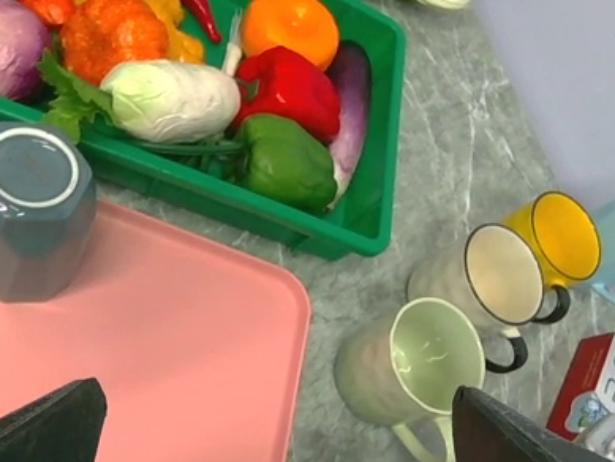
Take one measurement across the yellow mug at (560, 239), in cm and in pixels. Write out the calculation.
Actual size ≈ 8.7 cm
Opposite edges: (534, 200), (587, 279)
Size in pixels = √((587 - 534)² + (279 - 200)²) = 95 px
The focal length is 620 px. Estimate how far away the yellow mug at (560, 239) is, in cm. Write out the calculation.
Depth = focal length · actual size / size in pixels = 620 · 8.7 / 95 = 56.8 cm
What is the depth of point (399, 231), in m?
0.587
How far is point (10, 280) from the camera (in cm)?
37.2
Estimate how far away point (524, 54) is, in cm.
75.4
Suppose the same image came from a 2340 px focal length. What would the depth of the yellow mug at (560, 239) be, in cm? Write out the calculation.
Depth = focal length · actual size / size in pixels = 2340 · 8.7 / 95 = 214.3 cm
